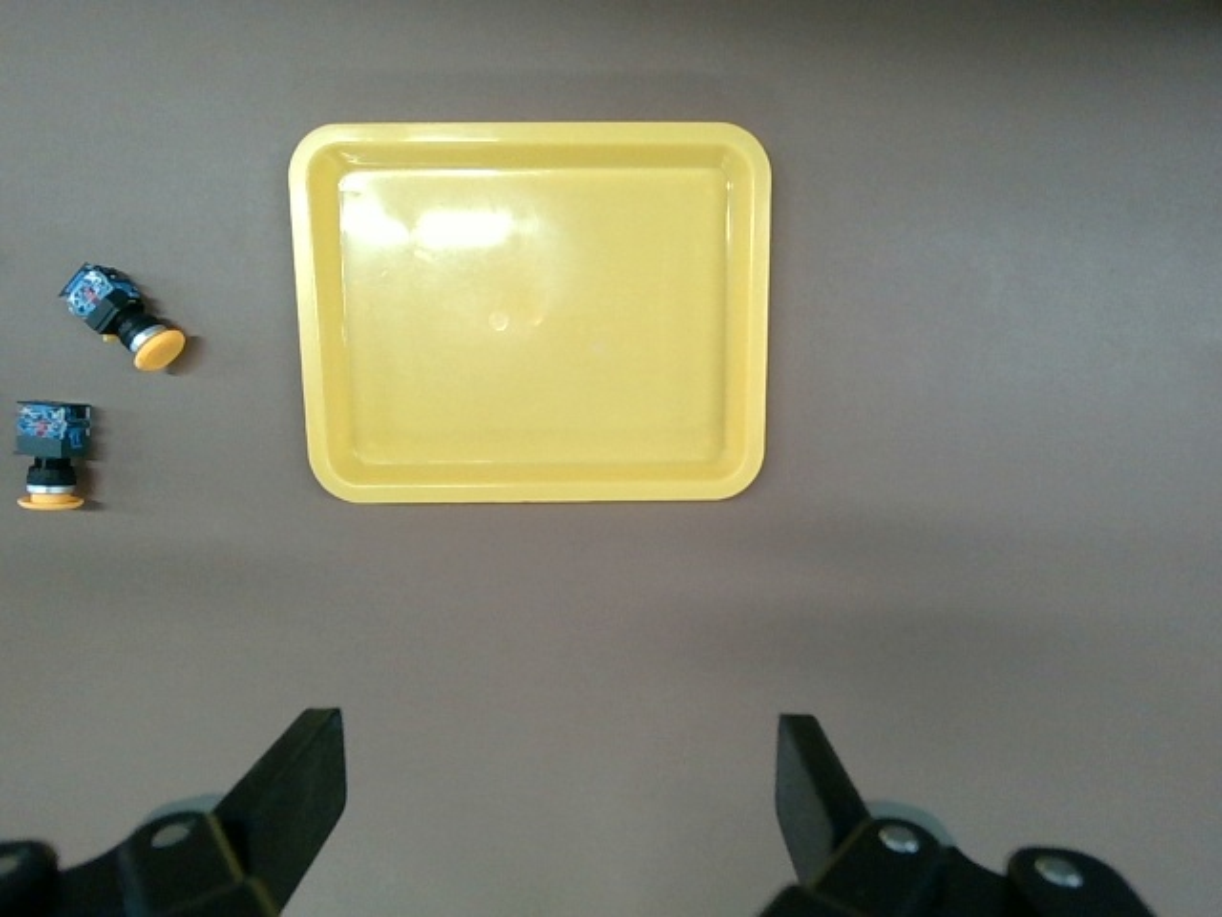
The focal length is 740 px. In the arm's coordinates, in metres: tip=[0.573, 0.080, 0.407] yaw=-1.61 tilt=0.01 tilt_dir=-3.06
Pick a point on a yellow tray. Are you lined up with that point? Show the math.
Yellow tray: at (531, 300)
Where the gripper would land: (595, 470)
Error right in the image ≈ -0.046 m
Error up in the image ≈ 0.128 m
Image right, in the arm's axes = (cos(yaw), sin(yaw)) = (cos(-1.61), sin(-1.61)) = (-0.039, -0.999)
Image up, in the arm's axes = (-sin(yaw), cos(yaw)) = (0.999, -0.039)
Move = error right * image right + error up * image up = -0.046 * (-0.039, -0.999) + 0.128 * (0.999, -0.039) = (0.130, 0.041) m
New position = tip + move = (0.573, 0.080) + (0.130, 0.041) = (0.703, 0.121) m
Distance to move = sqrt(0.130^2 + 0.041^2) = 0.136 m
Lined up (within 0.02 m)? 0.136 >= 0.02, so no
